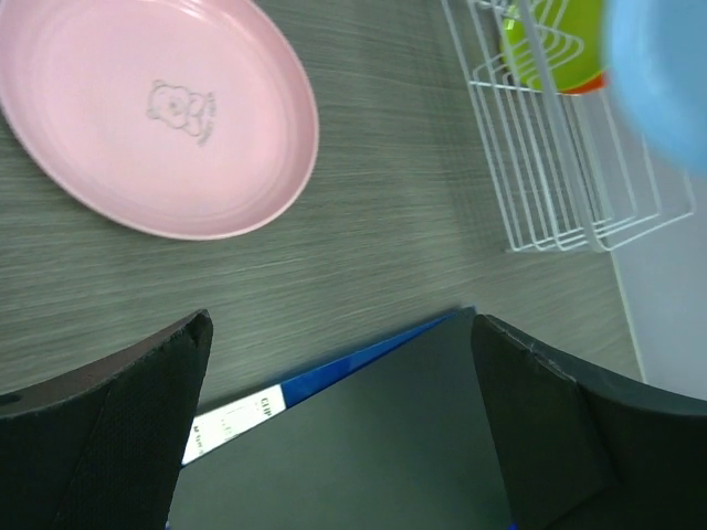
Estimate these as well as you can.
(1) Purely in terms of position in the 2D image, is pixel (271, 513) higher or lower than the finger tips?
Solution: lower
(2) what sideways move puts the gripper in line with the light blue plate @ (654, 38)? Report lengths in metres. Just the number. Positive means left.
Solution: -0.17
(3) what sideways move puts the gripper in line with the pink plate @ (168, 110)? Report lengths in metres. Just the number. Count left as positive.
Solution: 0.12
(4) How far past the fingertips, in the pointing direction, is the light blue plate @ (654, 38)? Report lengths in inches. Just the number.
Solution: 7
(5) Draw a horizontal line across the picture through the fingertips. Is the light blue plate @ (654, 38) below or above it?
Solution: above
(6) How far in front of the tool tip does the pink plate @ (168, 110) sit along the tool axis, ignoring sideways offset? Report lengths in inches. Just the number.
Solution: 7
